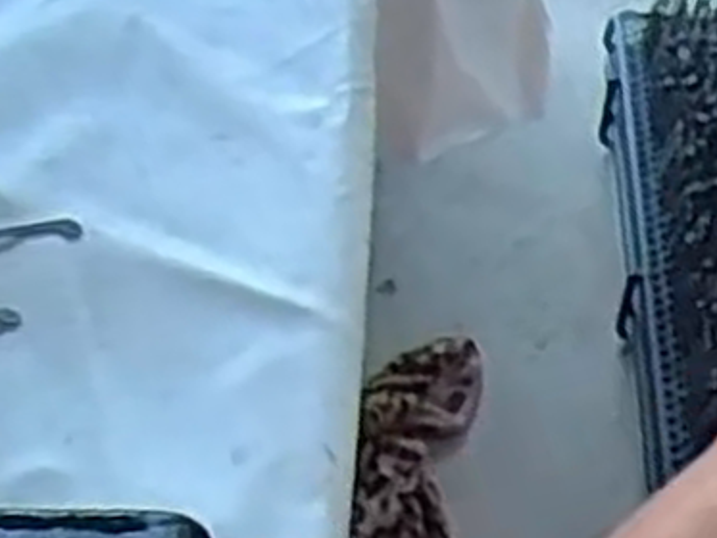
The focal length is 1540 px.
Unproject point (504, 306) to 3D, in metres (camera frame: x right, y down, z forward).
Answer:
(0.119, 0.030, 1.244)

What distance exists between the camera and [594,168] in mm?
1326

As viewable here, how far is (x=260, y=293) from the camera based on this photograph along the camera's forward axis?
21.27 inches

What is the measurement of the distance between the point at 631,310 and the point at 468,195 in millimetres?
196

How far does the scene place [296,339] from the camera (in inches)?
20.68

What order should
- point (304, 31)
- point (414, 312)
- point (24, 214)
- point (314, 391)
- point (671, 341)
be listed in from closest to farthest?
1. point (314, 391)
2. point (24, 214)
3. point (304, 31)
4. point (671, 341)
5. point (414, 312)

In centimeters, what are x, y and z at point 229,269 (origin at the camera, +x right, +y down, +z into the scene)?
(-4.6, 0.0, 54.8)

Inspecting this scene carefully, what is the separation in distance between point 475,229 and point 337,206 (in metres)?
0.721

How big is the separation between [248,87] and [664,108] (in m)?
0.690

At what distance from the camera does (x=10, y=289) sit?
0.544 metres

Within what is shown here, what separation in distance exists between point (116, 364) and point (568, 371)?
728mm

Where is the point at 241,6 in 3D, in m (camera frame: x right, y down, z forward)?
(-0.049, -0.110, 0.646)

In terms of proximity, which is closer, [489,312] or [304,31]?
[304,31]

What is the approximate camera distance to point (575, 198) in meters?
1.304

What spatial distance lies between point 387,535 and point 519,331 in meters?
0.241

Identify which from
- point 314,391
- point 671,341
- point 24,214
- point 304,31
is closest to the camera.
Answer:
point 314,391

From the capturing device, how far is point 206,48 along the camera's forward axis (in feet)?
2.056

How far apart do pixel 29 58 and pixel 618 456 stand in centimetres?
70.0

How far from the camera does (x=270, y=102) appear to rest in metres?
0.605

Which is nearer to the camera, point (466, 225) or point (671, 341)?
point (671, 341)

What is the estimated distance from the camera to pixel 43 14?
2.111 feet

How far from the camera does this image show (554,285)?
1262 millimetres

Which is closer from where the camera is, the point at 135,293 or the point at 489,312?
the point at 135,293
